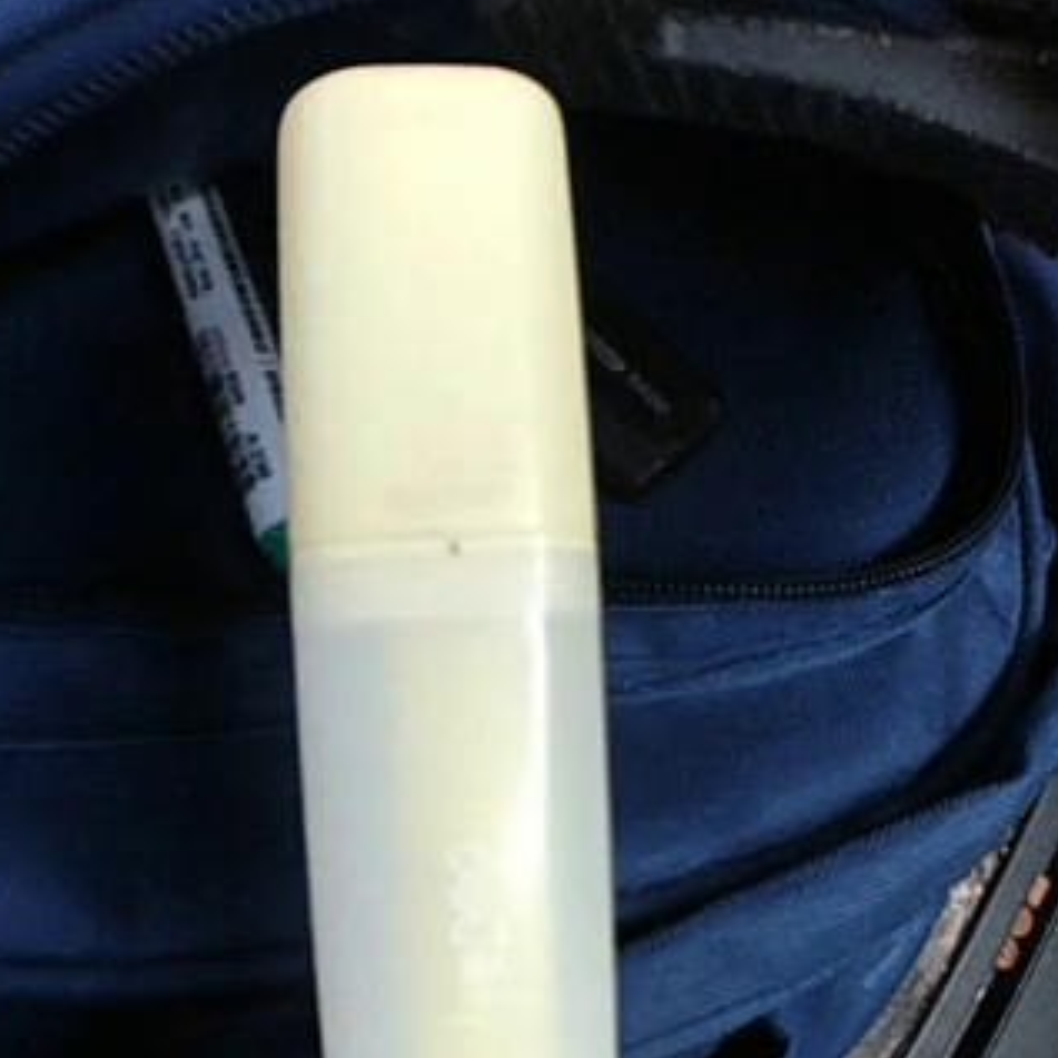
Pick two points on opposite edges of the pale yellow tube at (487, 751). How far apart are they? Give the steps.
Physical size ≈ 2.2 cm
Edge pixels: (305, 761), (601, 745)
Size in the image = sqrt((601 - 305)^2 + (761 - 745)^2) = 296 px
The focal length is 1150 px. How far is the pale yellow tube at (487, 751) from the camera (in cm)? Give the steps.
Depth = focal length * physical size / size in the image = 1150 * 2.2 / 296 = 8.5 cm
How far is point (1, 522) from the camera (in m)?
0.133
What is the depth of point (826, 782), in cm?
14.5
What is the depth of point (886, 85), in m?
0.089
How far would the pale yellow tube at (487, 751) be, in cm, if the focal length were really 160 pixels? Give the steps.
Depth = focal length * physical size / size in the image = 160 * 2.2 / 296 = 1.2 cm
